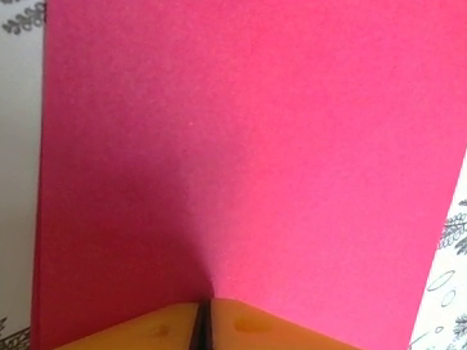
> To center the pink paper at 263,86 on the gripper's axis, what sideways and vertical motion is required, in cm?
To line the gripper up with the pink paper at 263,86 in its own frame, it should move 1.0 cm to the right and 4.5 cm up.
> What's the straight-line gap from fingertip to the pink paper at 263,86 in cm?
The Euclidean distance from the gripper fingertips to the pink paper at 263,86 is 4.6 cm.
